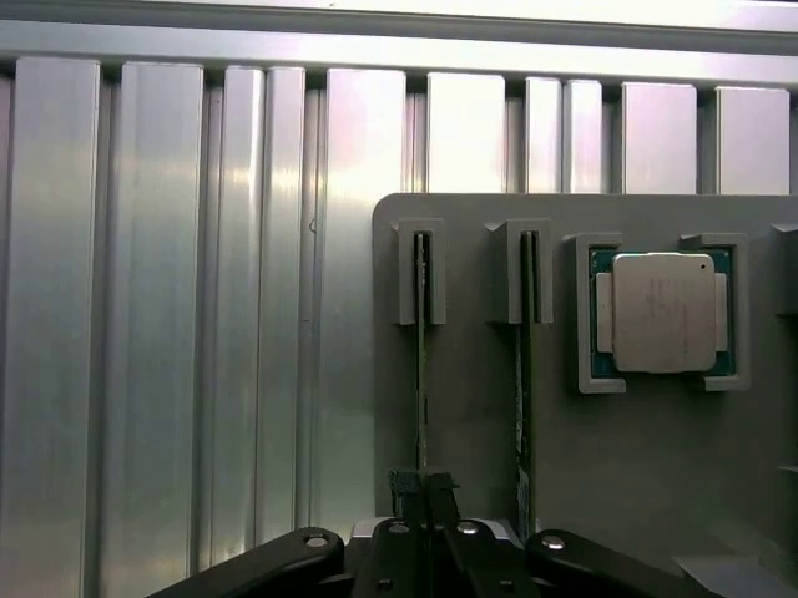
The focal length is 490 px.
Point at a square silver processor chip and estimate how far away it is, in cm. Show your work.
Pixel: (663, 292)
Opposite edges: (663, 253), (663, 371)
Size in pixels = 371 - 253 = 118 px
Actual size ≈ 4.2 cm
Depth = focal length * actual size / size in pixels = 490 * 4.2 / 118 = 17.4 cm
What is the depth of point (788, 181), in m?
0.199
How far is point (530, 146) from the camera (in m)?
0.196
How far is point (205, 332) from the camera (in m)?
0.190
